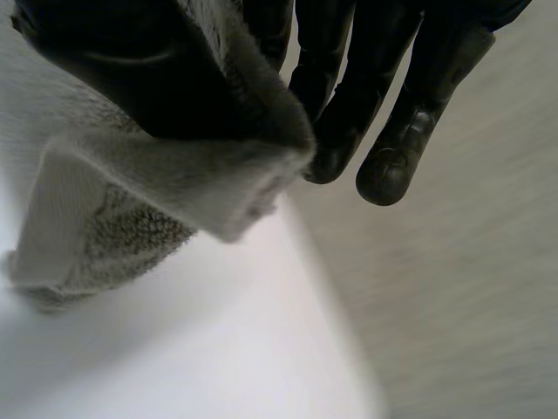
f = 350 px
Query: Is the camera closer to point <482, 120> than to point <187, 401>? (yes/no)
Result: No.
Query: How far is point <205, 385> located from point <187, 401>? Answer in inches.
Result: About 1.2 inches.
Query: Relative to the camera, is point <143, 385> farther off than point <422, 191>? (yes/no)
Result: No.
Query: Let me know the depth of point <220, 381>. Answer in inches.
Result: About 14.9 inches.
